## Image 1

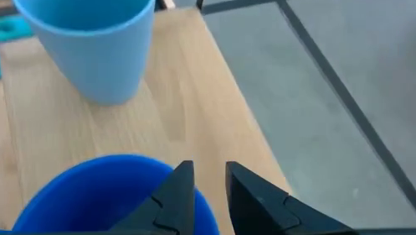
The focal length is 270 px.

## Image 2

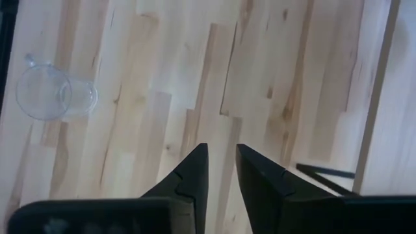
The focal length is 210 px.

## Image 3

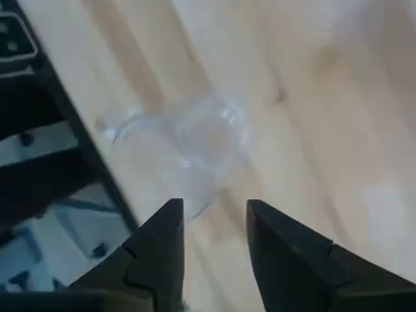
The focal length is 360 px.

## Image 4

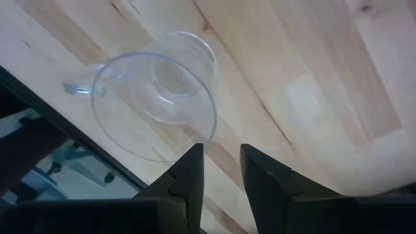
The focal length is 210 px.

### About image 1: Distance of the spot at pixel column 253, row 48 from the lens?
about 164.9 cm

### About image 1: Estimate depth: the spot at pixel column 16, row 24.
about 37.4 cm

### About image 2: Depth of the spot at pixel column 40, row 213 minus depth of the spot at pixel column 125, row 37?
about -32.8 cm

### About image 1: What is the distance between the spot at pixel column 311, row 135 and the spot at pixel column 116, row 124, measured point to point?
about 137.8 cm

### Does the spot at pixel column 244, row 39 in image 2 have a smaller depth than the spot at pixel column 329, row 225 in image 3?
nope

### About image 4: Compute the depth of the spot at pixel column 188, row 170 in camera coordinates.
about 7.4 cm

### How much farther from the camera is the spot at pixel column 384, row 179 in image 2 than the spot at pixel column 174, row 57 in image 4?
5.8 cm

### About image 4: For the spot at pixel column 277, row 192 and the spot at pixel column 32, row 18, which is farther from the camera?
the spot at pixel column 32, row 18

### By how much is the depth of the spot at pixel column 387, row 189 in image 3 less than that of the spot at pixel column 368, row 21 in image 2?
13.7 cm

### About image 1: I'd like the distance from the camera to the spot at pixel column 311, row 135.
about 145.4 cm

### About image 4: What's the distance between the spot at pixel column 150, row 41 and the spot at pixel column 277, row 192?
about 16.2 cm

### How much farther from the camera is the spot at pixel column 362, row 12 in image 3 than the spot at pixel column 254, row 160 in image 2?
13.8 cm

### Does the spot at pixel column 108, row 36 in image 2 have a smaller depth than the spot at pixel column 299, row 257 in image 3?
nope

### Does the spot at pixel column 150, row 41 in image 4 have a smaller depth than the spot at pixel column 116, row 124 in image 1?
yep

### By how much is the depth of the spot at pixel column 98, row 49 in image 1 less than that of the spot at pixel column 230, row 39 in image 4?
2.6 cm

